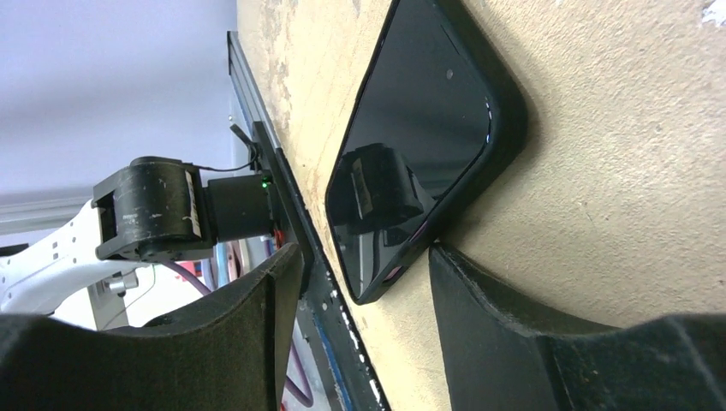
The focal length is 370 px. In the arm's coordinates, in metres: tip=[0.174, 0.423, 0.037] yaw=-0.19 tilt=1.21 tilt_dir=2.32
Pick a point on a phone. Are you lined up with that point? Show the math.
Phone: pixel (419, 120)
Spot straight below the gripper: (395, 243)
Offset right in the image ≈ 0.014 m
Offset up in the image ≈ 0.050 m
Image right, in the arm's axes = (cos(yaw), sin(yaw)) = (cos(-0.19), sin(-0.19)) = (0.982, -0.189)
Image up, in the arm's axes = (-sin(yaw), cos(yaw)) = (0.189, 0.982)
Move = offset right · image right + offset up · image up = 0.014 · (0.982, -0.189) + 0.050 · (0.189, 0.982) = (0.023, 0.046) m
Target = tip + move = (0.174, 0.423) + (0.023, 0.046) = (0.197, 0.469) m
Length of the move = √(0.023² + 0.046²) = 0.051 m
Lined up (within 0.02 m)? 0.051 ≥ 0.02, so no
